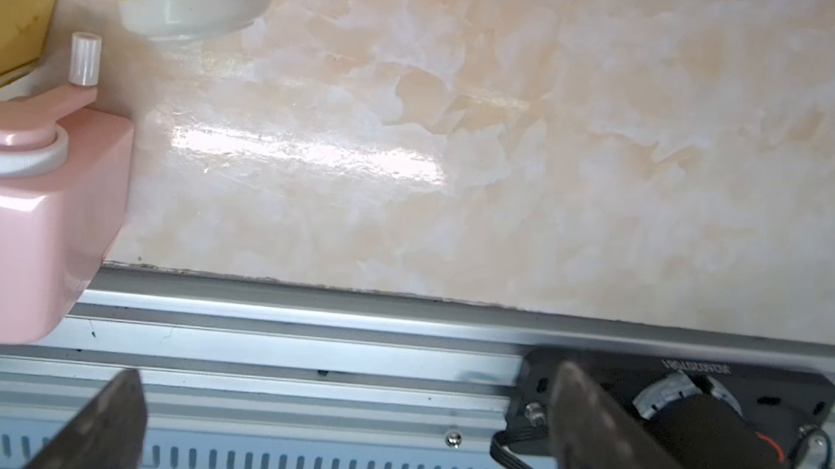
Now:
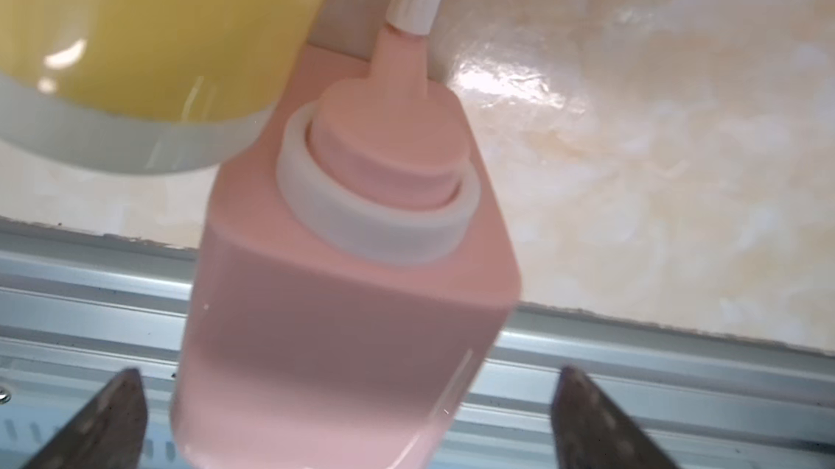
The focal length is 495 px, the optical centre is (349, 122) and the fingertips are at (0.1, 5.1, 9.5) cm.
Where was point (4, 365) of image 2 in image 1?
out of view
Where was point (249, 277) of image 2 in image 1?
out of view
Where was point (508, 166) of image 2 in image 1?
[188, 173]
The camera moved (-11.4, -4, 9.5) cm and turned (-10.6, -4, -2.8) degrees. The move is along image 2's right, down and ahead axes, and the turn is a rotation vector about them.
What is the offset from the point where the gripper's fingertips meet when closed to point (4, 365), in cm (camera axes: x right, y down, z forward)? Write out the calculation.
Match in image 1: out of view, so can't triangulate
Estimated depth ≈ 21.2 cm
Right of the camera ≈ -14.8 cm
Down from the camera ≈ 9.7 cm
Offset = (right, down, depth) - fingertips = (-14.8, 9.7, 21.2) - (0.1, 5.1, 9.5) = (-14.9, 4.6, 11.7) cm
Would closing now pinch that exact spot? no
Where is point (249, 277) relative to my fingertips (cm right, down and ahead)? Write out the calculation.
Match in image 1: out of view, so can't triangulate
Estimated depth ≈ 7.6 cm
Right of the camera ≈ -1.5 cm
Down from the camera ≈ 2.2 cm
Offset = (right, down, depth) - fingertips = (-1.5, 2.2, 7.6) - (0.1, 5.1, 9.5) = (-1.6, -2.9, -1.9) cm
Would closing now pinch that exact spot? no
